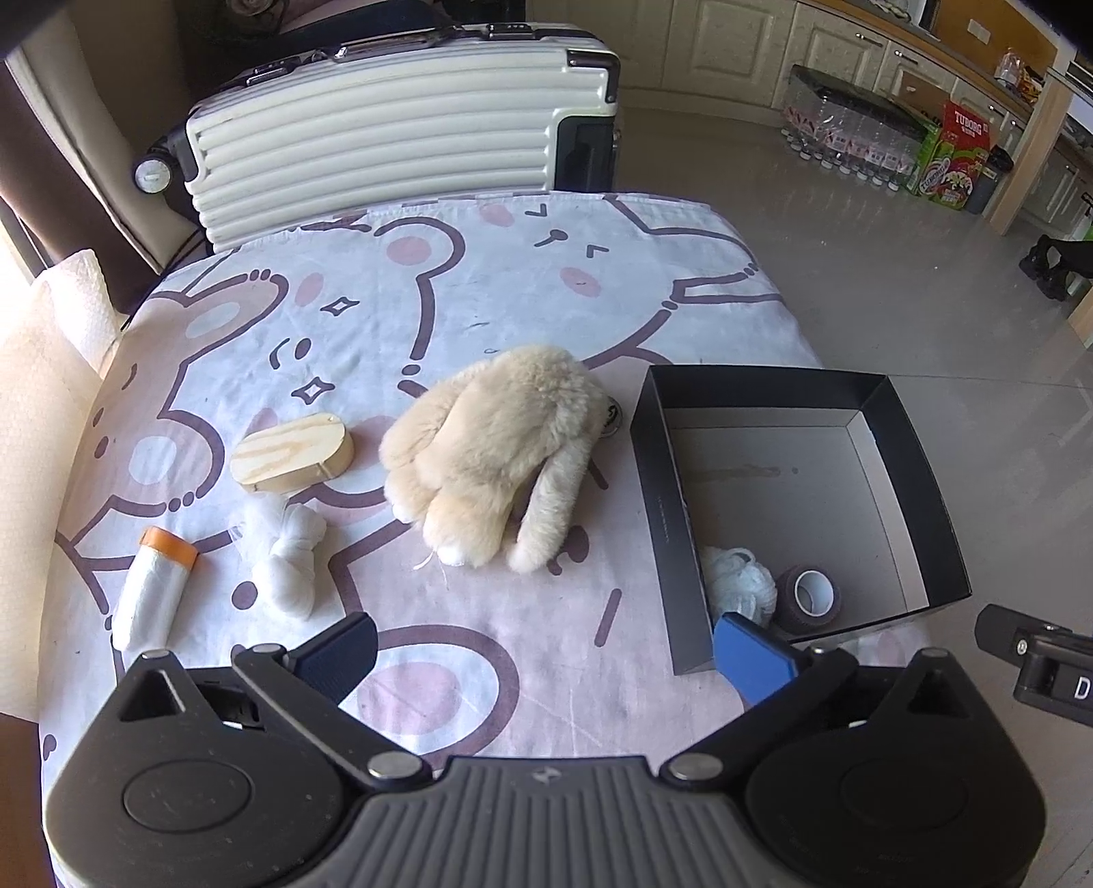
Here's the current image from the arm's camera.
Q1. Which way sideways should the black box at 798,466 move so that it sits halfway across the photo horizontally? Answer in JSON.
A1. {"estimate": "left"}

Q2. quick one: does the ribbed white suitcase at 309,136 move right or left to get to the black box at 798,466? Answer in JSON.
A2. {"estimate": "right"}

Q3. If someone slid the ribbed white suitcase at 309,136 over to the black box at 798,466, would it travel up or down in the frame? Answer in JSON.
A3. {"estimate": "down"}

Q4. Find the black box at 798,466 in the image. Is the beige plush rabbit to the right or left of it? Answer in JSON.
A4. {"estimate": "left"}

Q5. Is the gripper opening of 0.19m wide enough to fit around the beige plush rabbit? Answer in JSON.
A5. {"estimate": true}

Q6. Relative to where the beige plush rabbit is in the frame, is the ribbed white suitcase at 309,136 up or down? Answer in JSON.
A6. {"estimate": "up"}

